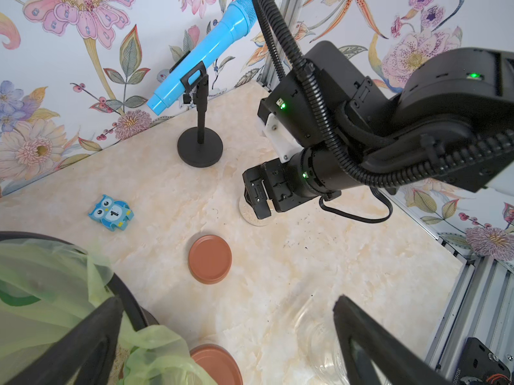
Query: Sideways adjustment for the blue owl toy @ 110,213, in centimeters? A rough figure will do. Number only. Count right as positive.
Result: -22
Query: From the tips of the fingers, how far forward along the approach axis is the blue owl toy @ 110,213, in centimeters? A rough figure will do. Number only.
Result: 28
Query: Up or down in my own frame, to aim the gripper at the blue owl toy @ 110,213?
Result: down
